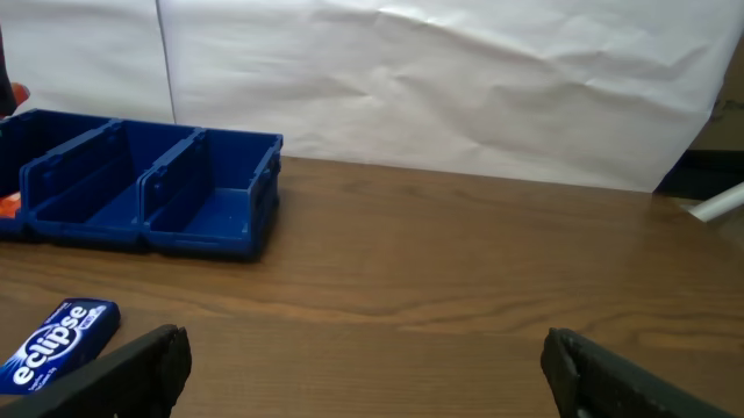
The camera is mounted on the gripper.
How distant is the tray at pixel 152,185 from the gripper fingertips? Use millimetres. 299 mm
